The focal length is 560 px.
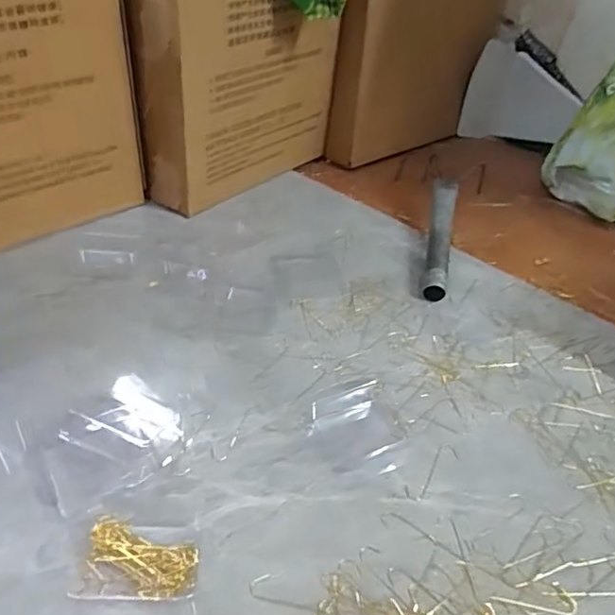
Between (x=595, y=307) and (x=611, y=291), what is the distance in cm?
4.4

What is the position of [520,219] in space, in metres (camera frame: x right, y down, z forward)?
(0.292, -0.119, 0.805)

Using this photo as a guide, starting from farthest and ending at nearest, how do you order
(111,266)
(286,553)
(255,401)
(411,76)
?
(411,76)
(111,266)
(255,401)
(286,553)

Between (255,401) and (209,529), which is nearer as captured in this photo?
(209,529)

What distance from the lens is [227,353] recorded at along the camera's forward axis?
1.680 ft

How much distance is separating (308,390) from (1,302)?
315 millimetres

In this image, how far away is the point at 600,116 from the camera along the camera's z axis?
782 mm

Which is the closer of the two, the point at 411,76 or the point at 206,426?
the point at 206,426

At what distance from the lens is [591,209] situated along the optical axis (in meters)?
0.811

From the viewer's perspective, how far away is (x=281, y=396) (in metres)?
0.476

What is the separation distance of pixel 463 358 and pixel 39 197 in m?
0.477

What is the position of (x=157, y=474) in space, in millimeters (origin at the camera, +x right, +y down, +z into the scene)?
(-110, 123, 399)

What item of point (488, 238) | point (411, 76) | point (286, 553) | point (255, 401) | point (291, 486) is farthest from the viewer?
point (411, 76)

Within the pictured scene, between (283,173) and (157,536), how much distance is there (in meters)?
0.569

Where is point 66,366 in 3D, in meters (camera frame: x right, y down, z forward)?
(-0.212, 0.052, 0.482)

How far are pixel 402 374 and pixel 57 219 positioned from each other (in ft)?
1.390

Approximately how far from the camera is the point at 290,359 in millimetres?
513

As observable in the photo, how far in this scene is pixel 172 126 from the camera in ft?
2.098

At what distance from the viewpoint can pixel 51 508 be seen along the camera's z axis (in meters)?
0.371

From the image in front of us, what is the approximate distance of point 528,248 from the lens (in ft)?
2.404

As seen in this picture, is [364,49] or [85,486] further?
[364,49]

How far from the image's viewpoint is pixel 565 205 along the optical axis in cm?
84.9

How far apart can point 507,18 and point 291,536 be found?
0.928 meters
